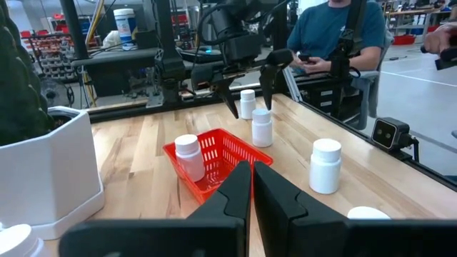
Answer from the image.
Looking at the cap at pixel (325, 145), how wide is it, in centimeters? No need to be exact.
4 centimeters
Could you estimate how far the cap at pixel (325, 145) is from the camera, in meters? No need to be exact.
0.32 meters
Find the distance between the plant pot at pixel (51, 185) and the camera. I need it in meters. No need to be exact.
0.28 meters
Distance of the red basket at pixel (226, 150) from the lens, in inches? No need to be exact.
16 inches
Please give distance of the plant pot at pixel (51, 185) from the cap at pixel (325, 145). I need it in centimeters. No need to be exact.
36 centimeters
